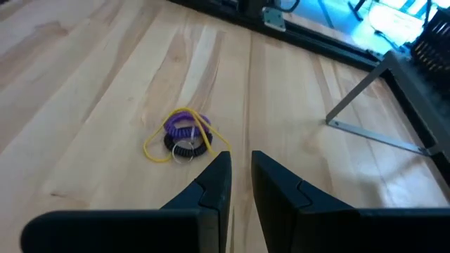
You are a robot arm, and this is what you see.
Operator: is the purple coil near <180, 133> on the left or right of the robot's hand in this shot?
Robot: left
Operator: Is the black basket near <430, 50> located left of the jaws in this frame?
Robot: nope
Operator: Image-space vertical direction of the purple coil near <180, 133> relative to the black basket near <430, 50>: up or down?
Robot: down
